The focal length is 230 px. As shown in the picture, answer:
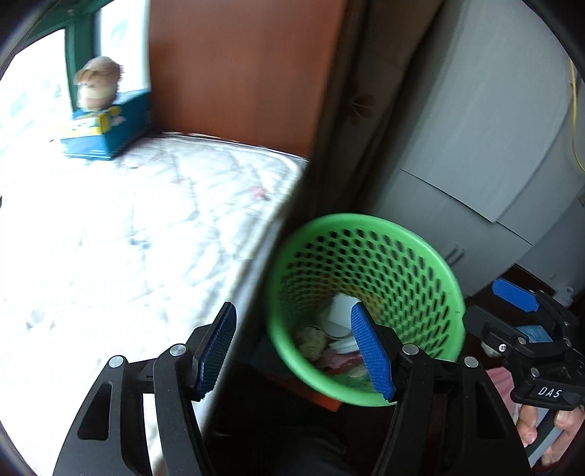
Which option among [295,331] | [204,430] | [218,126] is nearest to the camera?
[204,430]

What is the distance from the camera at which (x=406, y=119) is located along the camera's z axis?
43.6cm

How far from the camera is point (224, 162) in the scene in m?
0.277

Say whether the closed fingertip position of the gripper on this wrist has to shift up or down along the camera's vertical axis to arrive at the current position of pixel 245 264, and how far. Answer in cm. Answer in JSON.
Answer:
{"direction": "up", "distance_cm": 2.1}

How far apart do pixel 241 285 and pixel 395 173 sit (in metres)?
0.499

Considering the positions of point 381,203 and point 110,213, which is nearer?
point 110,213

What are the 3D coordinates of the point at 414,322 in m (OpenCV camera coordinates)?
(0.211, 0.127, 0.334)

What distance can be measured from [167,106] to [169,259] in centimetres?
28.4

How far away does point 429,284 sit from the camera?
11.92 inches

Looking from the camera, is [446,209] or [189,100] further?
[446,209]

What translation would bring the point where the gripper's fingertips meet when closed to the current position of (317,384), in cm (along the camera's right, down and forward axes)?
(2.4, 9.1, 5.0)

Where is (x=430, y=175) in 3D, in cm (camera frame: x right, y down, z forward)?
(35.0, -18.6, 46.8)

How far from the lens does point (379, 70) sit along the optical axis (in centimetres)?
38.3

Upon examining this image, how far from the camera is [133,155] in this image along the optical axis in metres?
0.276

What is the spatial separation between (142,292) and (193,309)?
0.053 meters

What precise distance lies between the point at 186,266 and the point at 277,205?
11.4 centimetres

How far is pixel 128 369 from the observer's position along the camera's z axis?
0.196 feet

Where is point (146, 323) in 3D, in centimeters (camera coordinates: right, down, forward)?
(-11.9, 6.0, 14.8)

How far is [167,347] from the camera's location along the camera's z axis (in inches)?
5.56

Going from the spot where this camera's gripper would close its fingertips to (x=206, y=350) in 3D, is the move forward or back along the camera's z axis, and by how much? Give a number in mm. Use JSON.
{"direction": "back", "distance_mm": 55}

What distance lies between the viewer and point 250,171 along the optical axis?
10.59 inches

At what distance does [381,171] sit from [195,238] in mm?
552

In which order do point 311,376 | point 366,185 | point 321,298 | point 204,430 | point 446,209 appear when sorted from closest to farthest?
1. point 204,430
2. point 311,376
3. point 321,298
4. point 446,209
5. point 366,185

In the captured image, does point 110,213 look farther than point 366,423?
No

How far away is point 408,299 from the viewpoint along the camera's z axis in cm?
34.9

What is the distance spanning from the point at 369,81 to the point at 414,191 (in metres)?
0.309

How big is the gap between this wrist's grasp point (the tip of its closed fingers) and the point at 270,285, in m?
0.123
